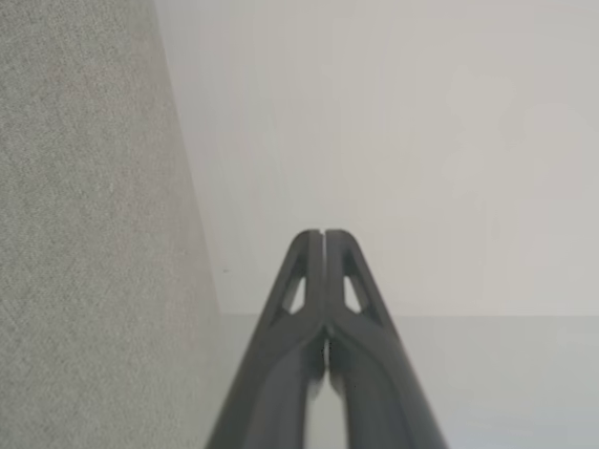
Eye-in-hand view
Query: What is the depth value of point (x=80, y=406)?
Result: about 25.8 centimetres
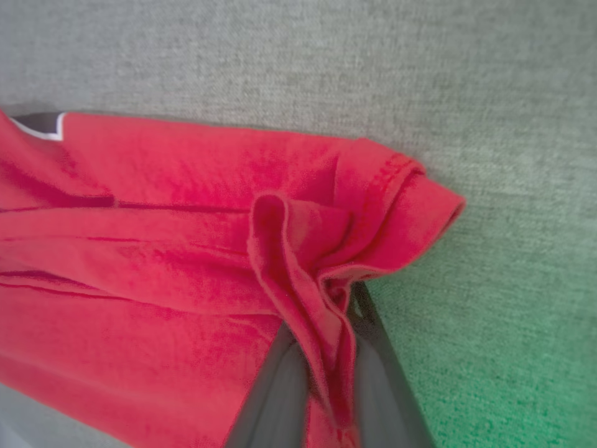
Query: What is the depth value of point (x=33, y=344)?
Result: about 12.8 centimetres
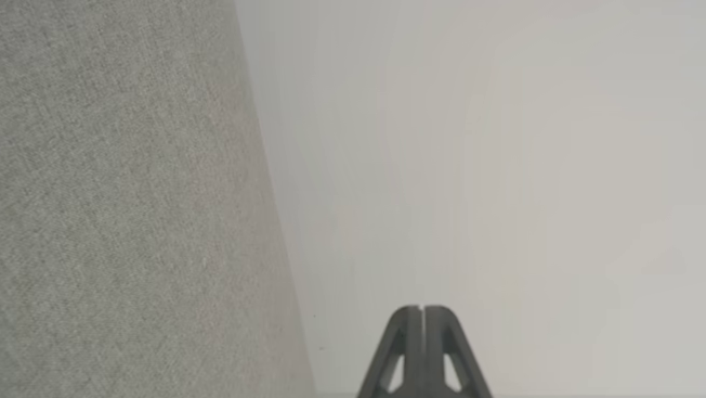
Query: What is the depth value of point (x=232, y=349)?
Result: about 31.2 centimetres
